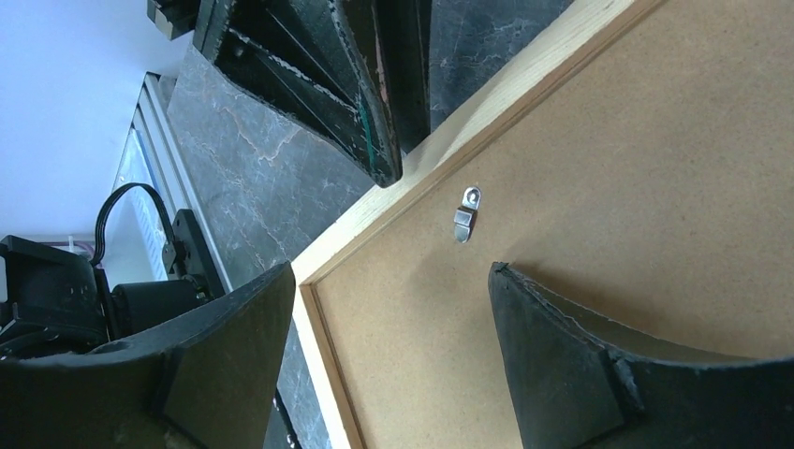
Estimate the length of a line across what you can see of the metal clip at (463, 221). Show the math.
Physical size ≈ 2.3 cm
Opposite edges: (458, 241), (473, 186)
Size in the image = sqrt((473 - 458)^2 + (241 - 186)^2) = 57 px
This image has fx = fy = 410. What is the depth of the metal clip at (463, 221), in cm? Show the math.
Depth = focal length * physical size / size in the image = 410 * 2.3 / 57 = 16.5 cm
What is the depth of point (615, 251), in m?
0.130
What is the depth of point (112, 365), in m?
0.056
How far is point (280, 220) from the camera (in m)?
0.278
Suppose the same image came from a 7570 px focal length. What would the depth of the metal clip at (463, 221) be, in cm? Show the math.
Depth = focal length * physical size / size in the image = 7570 * 2.3 / 57 = 305.5 cm
